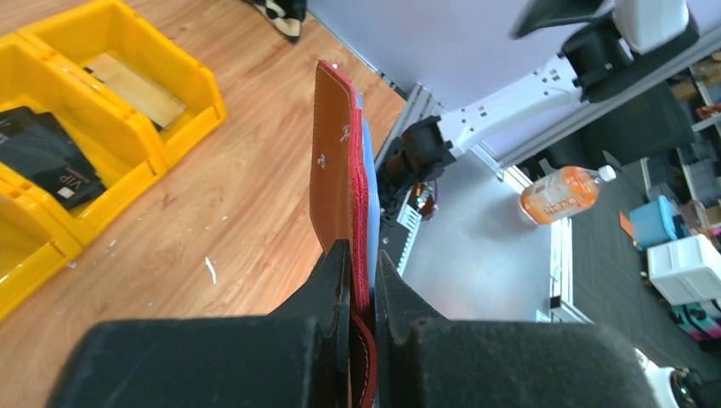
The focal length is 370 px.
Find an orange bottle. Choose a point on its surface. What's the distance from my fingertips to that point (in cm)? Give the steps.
Where the fingertips would meet: pixel (365, 253), depth ≈ 14.9 cm
Orange bottle: pixel (562, 195), depth ≈ 82.0 cm
Ahead = object depth − fingertip depth = 82.0 − 14.9 = 67.1 cm
Right of the fingertips ≈ 44.0 cm
Down from the fingertips ≈ -4.7 cm
Straight-line distance = √(ahead² + right² + down²) = √(67.1² + 44.0² + (-4.7)²) = 80.4 cm
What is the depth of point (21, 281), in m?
0.313
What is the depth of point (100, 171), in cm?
41.4
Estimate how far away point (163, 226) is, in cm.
43.1
